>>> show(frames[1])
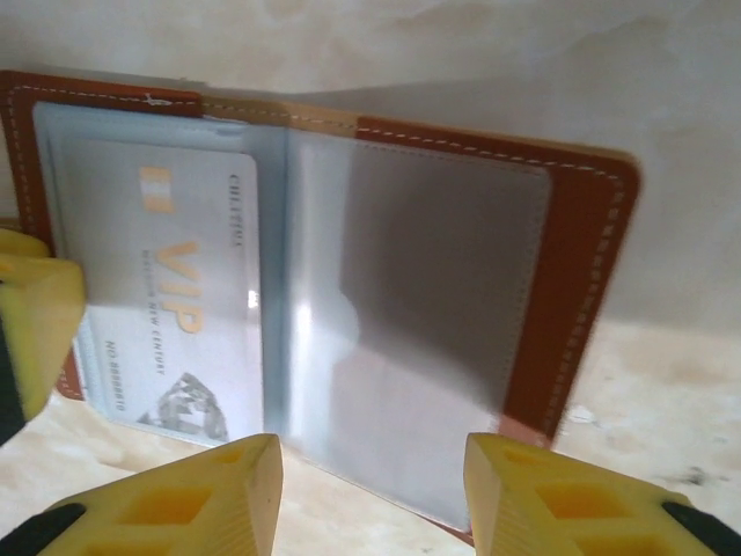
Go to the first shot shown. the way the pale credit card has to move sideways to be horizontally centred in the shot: right.
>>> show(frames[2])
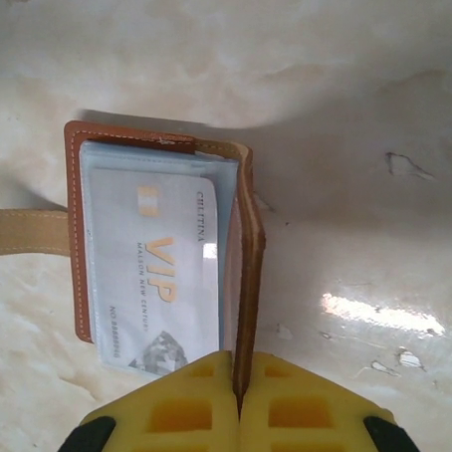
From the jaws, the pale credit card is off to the left as seen in the photo.
